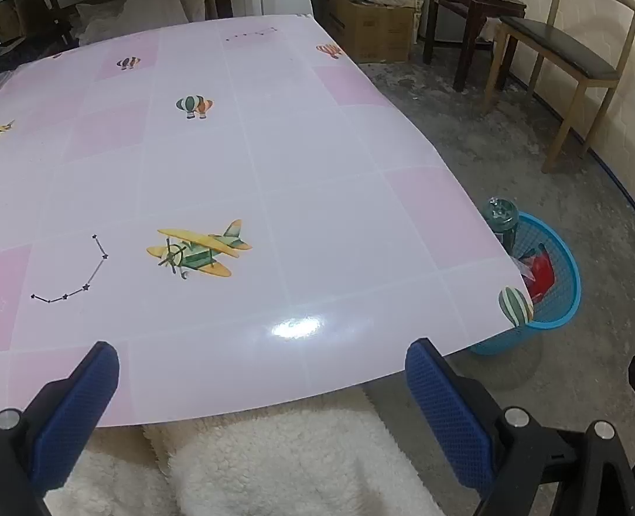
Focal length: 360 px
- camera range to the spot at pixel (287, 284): 8.6 in
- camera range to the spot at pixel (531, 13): 46.7 in
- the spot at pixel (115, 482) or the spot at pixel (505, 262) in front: The spot at pixel (115, 482)
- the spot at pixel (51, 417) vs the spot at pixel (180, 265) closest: The spot at pixel (51, 417)
